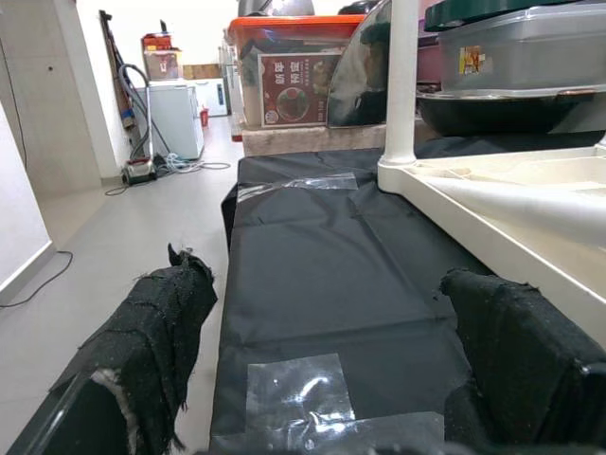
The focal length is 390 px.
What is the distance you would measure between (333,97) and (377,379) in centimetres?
96.2

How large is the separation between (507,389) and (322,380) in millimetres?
157

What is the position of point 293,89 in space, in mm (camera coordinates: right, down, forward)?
(-37, -383, 1066)

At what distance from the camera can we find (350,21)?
3.313ft

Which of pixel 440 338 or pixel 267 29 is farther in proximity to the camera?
pixel 267 29

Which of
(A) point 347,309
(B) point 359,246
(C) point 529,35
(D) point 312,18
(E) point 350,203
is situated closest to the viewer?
(A) point 347,309

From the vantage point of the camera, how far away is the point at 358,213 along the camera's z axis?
0.461 meters

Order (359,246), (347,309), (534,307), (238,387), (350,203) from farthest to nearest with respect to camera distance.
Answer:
(350,203) → (359,246) → (347,309) → (238,387) → (534,307)

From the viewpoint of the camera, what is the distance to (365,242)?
0.388 meters

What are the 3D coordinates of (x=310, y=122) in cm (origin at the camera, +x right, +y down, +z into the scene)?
(1.0, -30.1, 110.7)

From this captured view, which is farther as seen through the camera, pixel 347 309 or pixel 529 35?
pixel 529 35

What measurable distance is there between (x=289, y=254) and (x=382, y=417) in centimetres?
19.6

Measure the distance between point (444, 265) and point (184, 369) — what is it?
29.4 cm

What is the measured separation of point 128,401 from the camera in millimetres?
65

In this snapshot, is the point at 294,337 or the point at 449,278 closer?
the point at 449,278

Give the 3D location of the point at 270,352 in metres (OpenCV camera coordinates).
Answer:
(-0.023, 0.079, 0.245)

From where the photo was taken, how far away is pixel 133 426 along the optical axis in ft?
0.219

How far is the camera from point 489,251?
0.331m

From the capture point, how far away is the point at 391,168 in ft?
1.730

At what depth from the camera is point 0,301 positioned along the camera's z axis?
60.32 inches

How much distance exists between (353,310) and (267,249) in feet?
0.429

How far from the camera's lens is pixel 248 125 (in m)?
1.123

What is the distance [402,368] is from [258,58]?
3.228ft
